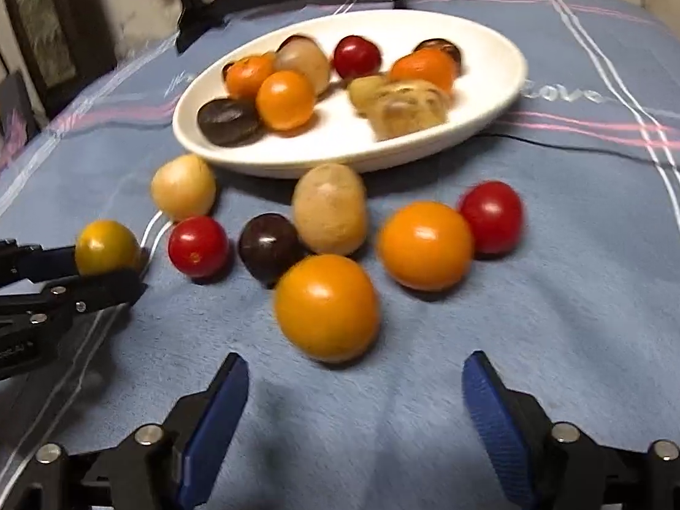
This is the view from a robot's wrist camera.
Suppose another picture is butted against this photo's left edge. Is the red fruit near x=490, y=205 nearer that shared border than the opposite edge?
No
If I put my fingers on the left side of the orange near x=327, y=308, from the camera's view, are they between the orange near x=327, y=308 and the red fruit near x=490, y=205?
No
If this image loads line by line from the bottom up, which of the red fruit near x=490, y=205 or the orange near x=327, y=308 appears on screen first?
The orange
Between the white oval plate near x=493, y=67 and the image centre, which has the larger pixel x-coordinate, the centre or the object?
The object
